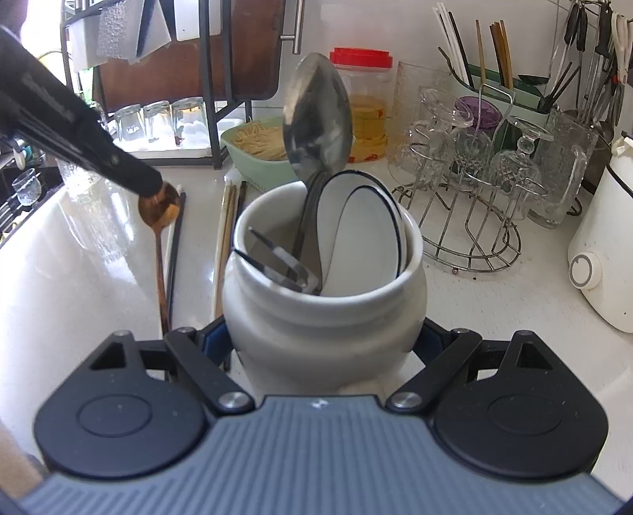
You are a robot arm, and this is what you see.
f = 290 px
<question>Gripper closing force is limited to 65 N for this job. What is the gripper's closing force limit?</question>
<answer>The closing force limit is 65 N.</answer>
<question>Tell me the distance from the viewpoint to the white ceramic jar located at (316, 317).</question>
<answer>0.077 metres.</answer>
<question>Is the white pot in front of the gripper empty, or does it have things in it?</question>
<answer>It has things in it, including a large metal spoon.</answer>
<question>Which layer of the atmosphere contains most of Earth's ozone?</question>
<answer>The stratosphere</answer>
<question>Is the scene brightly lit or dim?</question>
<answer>It is brightly lit, with light reflecting off the counter.</answer>
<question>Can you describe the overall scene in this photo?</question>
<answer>A gripper is over a pale kitchen counter with a white pot of utensils right in front of it. Around it are a wire rack holding glass cups, a container with a red lid, a pale green bowl and more utensils. A dark rack with glasses and boards stands at the back.</answer>
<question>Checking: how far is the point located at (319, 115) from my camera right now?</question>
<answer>0.097 metres.</answer>
